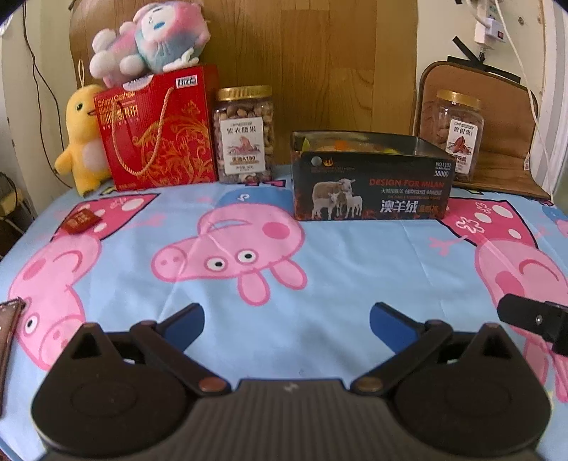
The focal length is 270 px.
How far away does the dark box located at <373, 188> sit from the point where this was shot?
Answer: 28 cm
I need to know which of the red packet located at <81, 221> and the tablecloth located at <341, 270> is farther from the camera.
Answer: the red packet
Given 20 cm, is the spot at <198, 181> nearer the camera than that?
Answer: nope
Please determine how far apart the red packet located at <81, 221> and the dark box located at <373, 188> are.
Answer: 43 cm
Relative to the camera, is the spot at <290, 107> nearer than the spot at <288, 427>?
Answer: nope
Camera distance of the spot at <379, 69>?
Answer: 41 cm
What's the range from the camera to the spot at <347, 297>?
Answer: 21 cm
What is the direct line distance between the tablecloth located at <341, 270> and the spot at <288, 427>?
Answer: 20 cm
